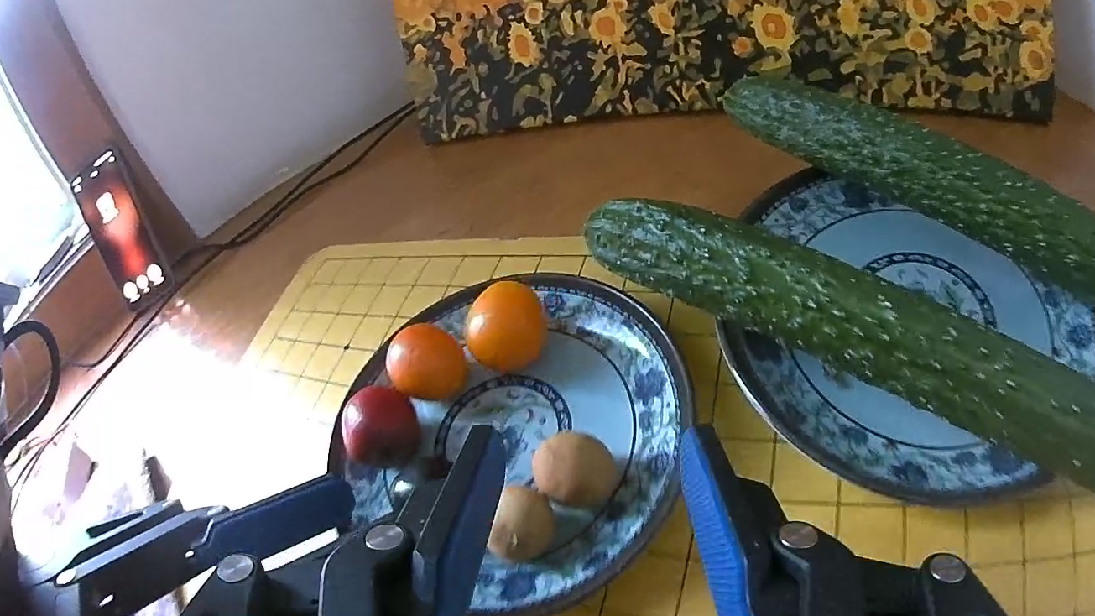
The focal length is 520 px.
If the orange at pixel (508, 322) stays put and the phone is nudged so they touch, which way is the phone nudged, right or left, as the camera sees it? Right.
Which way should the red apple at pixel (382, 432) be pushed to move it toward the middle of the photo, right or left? Right.
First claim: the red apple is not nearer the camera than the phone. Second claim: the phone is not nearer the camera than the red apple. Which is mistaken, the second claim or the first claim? The first claim.
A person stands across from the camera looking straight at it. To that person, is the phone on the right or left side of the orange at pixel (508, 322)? Right.
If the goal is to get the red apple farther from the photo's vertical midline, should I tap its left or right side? Right.
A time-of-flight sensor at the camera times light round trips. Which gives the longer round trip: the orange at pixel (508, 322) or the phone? The phone.
